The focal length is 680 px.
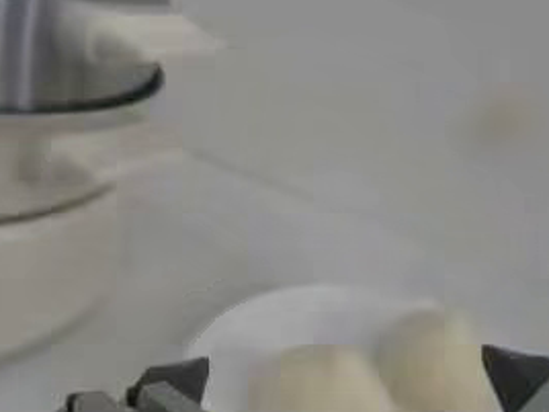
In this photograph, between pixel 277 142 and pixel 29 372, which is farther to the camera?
pixel 277 142

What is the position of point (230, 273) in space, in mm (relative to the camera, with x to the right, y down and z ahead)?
(-35, 55, 554)

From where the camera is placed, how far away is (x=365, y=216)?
0.674 m

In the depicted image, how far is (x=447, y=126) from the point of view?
62.8 cm

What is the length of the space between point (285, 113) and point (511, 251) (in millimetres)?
257

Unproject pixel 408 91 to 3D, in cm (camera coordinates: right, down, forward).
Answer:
(12.8, -10.9, 63.4)

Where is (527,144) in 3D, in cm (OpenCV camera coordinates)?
(23.4, -5.7, 60.8)

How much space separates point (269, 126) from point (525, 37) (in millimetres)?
258

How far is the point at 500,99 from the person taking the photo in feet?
1.994

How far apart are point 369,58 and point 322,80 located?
51 mm

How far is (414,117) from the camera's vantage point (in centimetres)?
63.6

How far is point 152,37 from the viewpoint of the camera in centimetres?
31.5

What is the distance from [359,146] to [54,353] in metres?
0.372

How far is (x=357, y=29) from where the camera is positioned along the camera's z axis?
639 mm

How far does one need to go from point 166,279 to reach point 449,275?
0.294m

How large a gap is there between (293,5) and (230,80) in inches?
3.88

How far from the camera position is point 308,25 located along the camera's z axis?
2.147 feet

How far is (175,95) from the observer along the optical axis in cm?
71.0

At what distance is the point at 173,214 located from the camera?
0.589m
